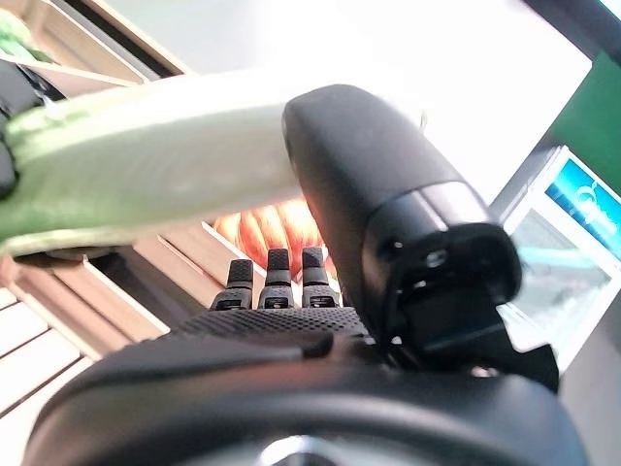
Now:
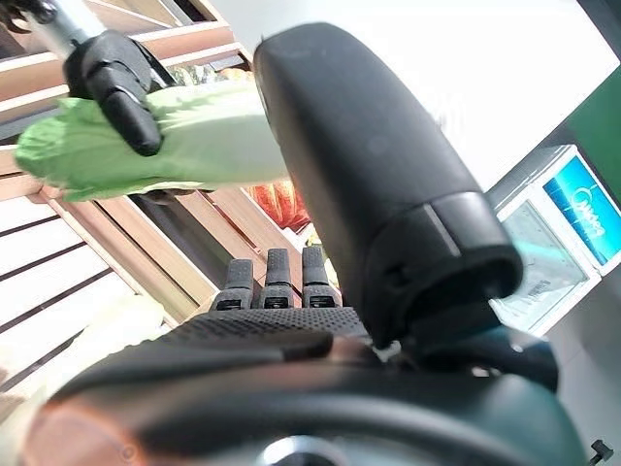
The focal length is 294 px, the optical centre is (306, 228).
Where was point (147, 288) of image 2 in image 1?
hidden
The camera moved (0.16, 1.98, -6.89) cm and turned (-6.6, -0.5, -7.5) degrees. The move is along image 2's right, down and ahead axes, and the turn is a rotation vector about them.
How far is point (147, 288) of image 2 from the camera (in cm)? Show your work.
Same point in image 1: hidden, so can't triangulate
Depth by eye ~ 47.9 cm
